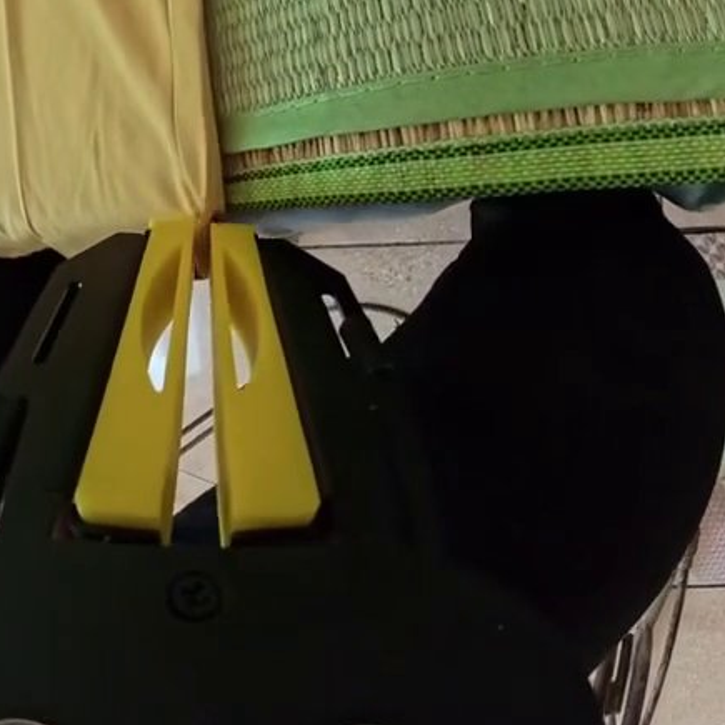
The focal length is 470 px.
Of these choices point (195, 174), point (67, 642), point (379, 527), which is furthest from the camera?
point (195, 174)

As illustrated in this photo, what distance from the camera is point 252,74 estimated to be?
116 mm

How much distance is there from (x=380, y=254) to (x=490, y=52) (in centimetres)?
56.4

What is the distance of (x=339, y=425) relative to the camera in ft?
0.26

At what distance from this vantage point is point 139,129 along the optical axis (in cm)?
13.9

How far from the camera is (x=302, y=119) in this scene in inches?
4.54

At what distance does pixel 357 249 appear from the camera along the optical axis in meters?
0.66

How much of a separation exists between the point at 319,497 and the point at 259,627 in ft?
0.07

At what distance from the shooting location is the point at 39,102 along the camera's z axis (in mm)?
157

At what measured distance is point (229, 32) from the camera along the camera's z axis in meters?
0.11

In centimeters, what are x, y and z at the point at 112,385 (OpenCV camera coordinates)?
(-4.0, 0.5, 7.0)

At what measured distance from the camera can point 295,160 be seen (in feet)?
0.41

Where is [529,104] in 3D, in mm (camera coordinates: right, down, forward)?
(41, -53, 94)

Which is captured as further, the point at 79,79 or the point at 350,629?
the point at 79,79

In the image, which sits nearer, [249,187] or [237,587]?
[237,587]

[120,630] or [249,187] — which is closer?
[120,630]

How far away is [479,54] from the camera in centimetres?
9.2

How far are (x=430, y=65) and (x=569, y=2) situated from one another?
36 millimetres

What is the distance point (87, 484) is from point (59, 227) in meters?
0.18

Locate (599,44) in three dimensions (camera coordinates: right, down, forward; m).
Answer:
(0.057, -0.061, 0.083)

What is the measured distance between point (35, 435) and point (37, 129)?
189 mm

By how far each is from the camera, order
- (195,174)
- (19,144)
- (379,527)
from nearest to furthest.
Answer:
(379,527), (195,174), (19,144)

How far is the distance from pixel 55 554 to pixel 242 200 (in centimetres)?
12.2
